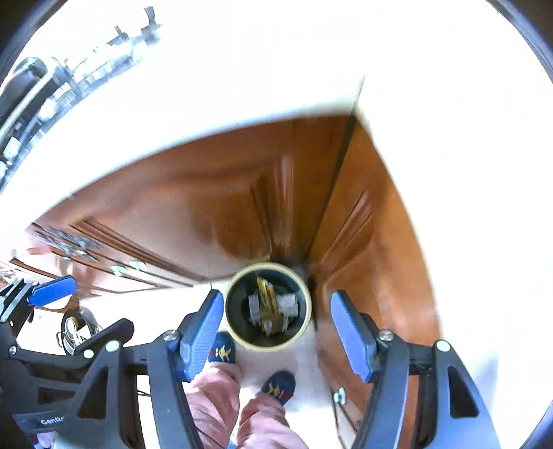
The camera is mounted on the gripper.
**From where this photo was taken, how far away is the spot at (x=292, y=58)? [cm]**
The spot at (x=292, y=58) sits 8.3 centimeters from the camera.

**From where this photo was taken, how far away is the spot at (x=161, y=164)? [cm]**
The spot at (x=161, y=164) sits 13.9 centimeters from the camera.

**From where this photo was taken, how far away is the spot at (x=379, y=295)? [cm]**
The spot at (x=379, y=295) sits 15.8 centimeters from the camera.

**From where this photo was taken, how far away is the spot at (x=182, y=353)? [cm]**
The spot at (x=182, y=353) sits 6.6 centimeters from the camera.

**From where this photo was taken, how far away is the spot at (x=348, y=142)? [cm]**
The spot at (x=348, y=142) sits 15.7 centimeters from the camera.

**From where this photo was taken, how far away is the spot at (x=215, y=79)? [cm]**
The spot at (x=215, y=79) sits 8.3 centimeters from the camera.

